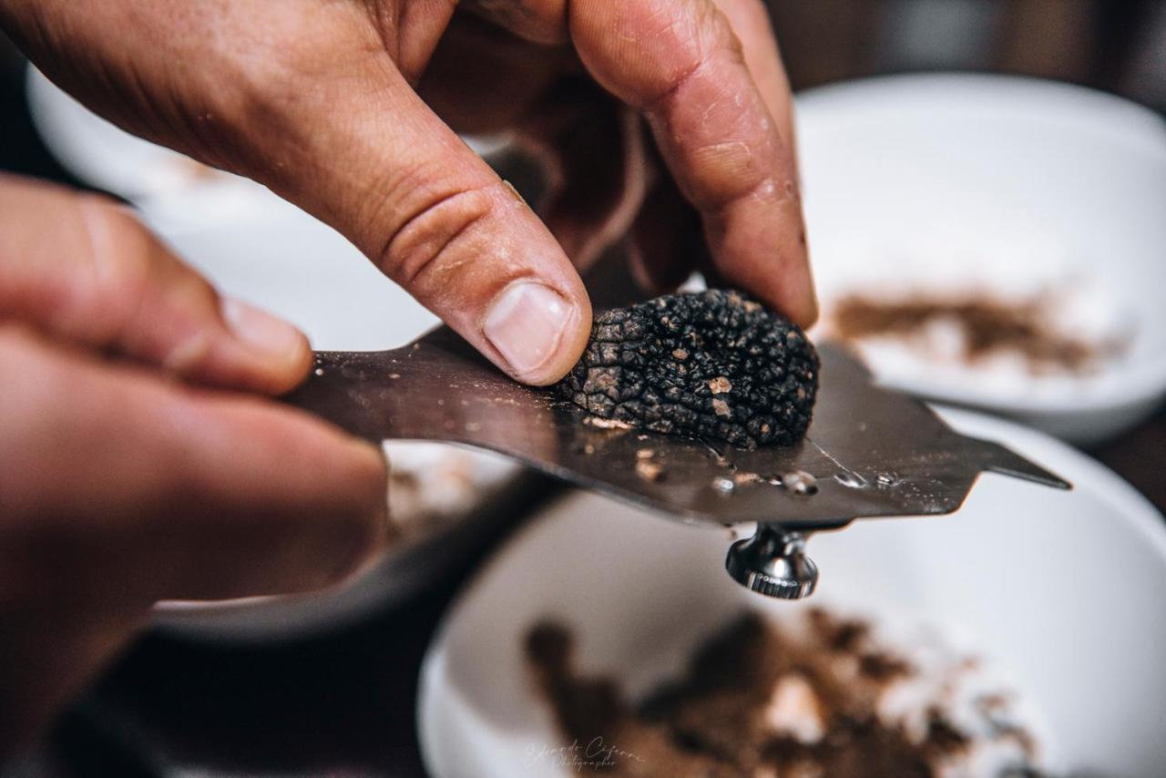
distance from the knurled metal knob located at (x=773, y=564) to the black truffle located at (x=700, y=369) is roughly 1.4 inches
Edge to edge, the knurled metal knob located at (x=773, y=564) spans 0.6 inches.
